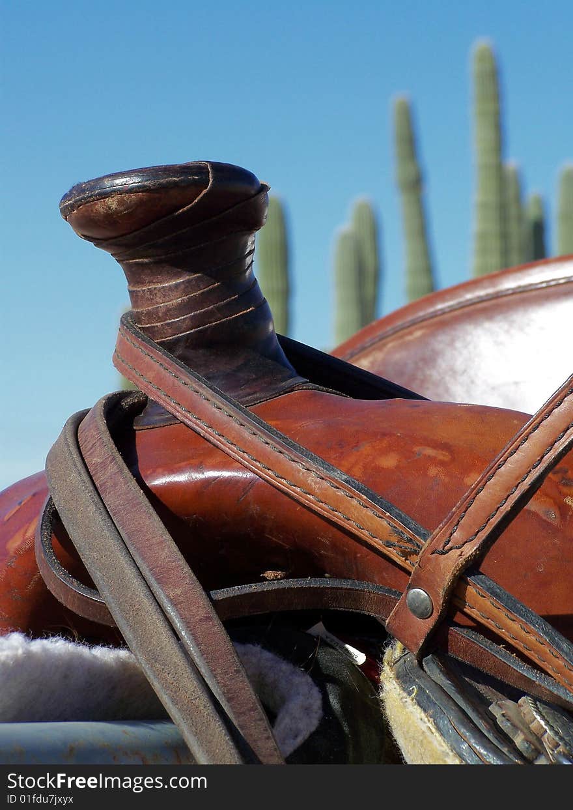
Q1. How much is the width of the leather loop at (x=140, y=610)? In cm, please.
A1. 1.9 cm

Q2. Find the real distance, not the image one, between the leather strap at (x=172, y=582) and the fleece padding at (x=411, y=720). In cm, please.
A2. 11.5 cm

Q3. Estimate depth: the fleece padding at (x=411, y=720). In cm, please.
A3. 55.7 cm

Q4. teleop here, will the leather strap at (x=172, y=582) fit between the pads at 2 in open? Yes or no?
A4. yes

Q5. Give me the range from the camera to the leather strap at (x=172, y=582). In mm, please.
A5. 581 mm

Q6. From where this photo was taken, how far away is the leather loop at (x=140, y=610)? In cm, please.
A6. 58.0 cm

